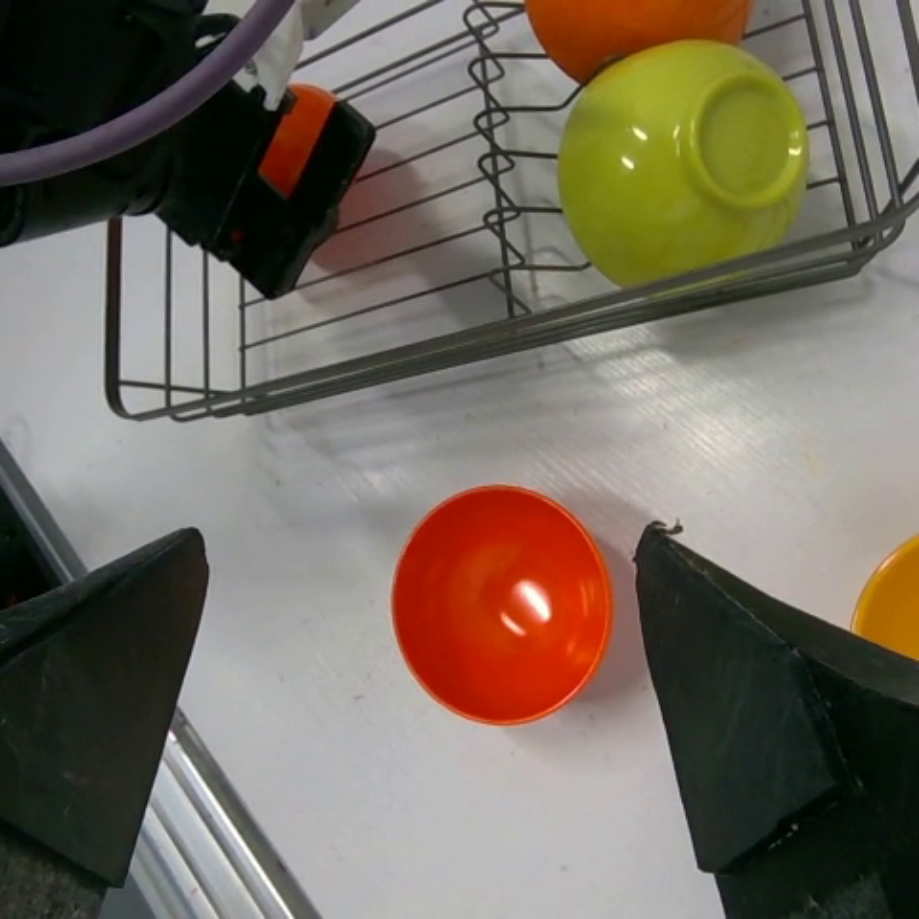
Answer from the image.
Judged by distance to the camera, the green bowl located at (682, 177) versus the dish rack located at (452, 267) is closer.
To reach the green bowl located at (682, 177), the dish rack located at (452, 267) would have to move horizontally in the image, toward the right.
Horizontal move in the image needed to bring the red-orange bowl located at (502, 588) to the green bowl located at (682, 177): right.
